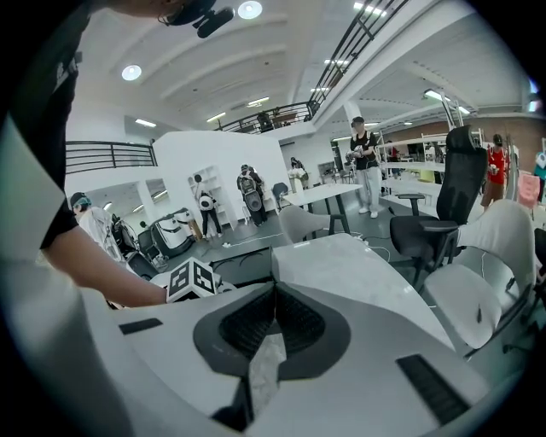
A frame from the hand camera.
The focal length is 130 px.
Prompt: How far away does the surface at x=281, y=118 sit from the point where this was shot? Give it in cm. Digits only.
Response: 452.6

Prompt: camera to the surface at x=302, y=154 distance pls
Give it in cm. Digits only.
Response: 555.2

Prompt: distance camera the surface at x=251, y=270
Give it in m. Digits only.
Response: 0.361

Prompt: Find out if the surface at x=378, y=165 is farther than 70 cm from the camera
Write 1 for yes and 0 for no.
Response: 1

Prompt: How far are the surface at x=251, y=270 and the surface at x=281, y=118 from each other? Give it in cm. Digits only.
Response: 599.6

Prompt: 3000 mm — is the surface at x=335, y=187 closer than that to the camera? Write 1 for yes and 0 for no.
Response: 1

